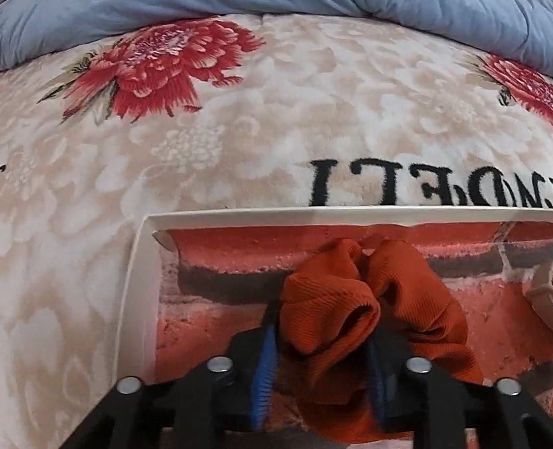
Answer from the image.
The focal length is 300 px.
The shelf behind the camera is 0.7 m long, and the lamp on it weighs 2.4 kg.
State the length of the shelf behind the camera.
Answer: The shelf behind the camera is 0.7 m long.
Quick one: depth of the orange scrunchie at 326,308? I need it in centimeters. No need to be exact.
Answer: Somewhere near 9 centimetres.
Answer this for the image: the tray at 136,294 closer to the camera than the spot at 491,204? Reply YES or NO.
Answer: YES
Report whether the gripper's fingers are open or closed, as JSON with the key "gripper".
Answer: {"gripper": "open"}
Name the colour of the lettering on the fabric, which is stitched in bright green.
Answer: The lettering on the fabric is black, not bright green.
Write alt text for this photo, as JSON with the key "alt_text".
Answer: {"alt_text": "A black gripper reaches toward a bunched orange ribbed cloth item in a brick-patterned box on floral fabric."}
